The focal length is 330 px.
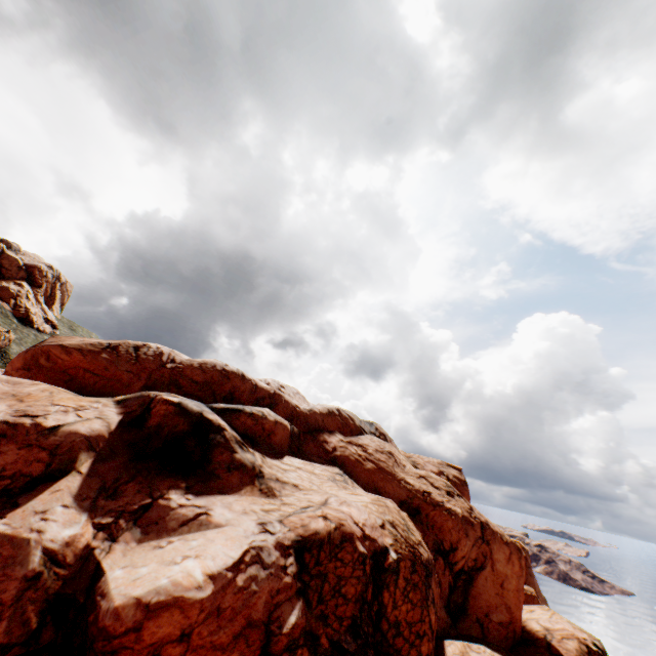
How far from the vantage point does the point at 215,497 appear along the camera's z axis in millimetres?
17484

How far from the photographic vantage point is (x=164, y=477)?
1773 centimetres

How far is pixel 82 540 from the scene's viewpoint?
13086 millimetres

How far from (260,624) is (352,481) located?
15.3 m

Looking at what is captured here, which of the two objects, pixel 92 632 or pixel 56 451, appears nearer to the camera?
pixel 92 632

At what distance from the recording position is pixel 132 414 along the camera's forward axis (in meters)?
21.2

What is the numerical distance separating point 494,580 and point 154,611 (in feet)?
101

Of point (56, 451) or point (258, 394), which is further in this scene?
point (258, 394)

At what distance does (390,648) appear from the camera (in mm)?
14648

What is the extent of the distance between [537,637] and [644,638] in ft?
284

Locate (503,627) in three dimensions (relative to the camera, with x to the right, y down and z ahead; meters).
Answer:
(15.14, 25.82, 28.25)

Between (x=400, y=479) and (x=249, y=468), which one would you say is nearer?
(x=249, y=468)

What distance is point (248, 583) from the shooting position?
12234mm

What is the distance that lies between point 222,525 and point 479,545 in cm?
2438

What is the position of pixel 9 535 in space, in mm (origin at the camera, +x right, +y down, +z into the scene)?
(-11530, 7520, 11883)

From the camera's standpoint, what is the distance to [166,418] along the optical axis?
20766mm

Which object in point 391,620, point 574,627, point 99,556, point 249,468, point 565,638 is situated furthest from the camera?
point 574,627

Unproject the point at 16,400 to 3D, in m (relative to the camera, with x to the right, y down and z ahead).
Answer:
(-17.19, 3.99, 18.12)

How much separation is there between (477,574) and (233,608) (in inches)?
1041

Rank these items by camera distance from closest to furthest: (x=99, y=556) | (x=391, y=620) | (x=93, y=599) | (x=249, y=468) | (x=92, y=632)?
(x=92, y=632)
(x=93, y=599)
(x=99, y=556)
(x=391, y=620)
(x=249, y=468)

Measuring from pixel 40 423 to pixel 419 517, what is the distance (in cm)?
2687

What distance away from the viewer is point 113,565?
12.8 meters

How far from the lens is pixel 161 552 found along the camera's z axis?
13469 mm
